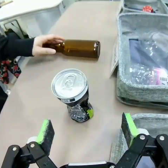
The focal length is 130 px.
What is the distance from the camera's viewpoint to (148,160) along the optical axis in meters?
0.202

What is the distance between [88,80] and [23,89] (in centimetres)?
19.7

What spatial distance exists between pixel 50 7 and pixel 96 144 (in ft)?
3.092

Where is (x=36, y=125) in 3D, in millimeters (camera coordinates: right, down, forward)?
(-116, 101, 283)

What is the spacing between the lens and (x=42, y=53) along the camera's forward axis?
38.1cm

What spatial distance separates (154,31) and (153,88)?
0.299m

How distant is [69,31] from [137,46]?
0.281 meters

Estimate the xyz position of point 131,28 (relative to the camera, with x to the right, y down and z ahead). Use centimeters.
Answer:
(16.7, -19.4, 39.8)

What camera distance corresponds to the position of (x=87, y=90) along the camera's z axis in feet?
0.624

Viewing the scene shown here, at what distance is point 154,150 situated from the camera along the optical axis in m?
0.084

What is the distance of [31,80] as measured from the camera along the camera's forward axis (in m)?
0.371

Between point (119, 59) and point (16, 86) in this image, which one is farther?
point (16, 86)

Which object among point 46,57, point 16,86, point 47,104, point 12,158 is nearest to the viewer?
point 12,158

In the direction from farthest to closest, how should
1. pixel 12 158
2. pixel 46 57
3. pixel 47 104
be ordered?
pixel 46 57 > pixel 47 104 > pixel 12 158

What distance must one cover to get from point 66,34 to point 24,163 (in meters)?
0.491

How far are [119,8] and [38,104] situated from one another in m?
0.511

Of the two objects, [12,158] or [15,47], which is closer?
[12,158]

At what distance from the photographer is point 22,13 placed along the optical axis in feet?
2.831

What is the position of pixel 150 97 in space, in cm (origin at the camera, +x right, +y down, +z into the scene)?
(12.9, 2.6, 22.2)

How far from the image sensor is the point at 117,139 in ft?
0.798

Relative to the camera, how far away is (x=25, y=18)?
1545 millimetres

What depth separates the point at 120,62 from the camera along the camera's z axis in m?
0.250

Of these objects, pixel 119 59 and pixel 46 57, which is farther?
pixel 46 57
